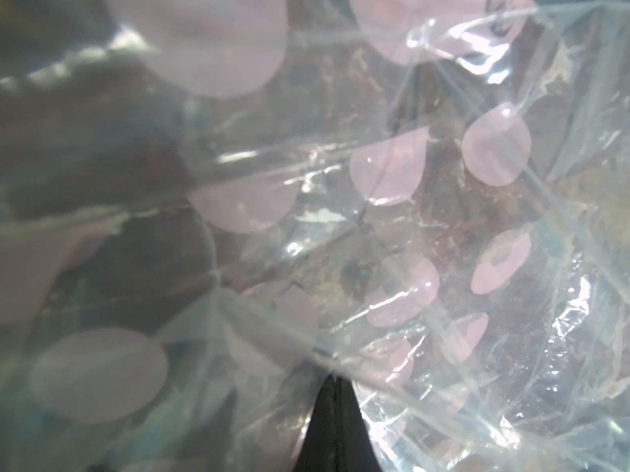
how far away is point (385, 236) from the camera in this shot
8.5 centimetres
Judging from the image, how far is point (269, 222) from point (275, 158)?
1.5 centimetres
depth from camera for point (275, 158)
6.6 centimetres
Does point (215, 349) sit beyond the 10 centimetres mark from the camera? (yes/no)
no
